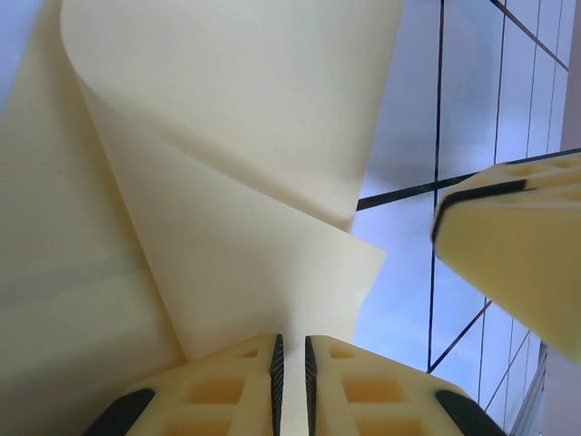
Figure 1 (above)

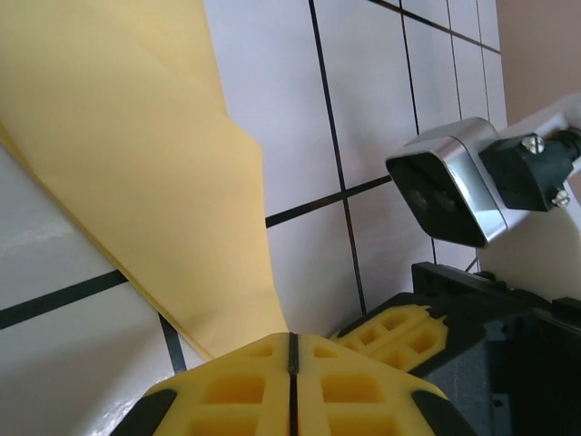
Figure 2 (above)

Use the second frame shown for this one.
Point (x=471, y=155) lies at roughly 11.9 centimeters from the camera.
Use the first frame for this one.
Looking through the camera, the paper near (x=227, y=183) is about 8.1 centimeters away.
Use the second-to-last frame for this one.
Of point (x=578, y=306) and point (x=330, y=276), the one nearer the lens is point (x=578, y=306).
